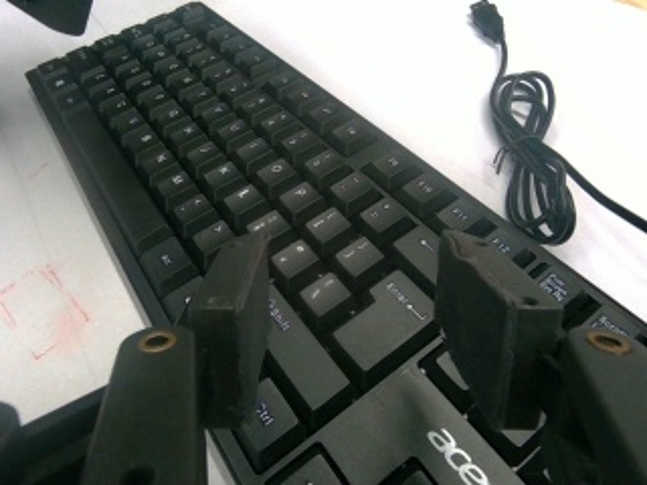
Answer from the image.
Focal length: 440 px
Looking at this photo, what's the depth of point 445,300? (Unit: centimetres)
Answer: 9.6 cm.
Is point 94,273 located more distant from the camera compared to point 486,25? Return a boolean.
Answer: False
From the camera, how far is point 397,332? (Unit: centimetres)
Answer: 14.0 cm.
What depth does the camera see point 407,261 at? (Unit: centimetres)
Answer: 15.6 cm.
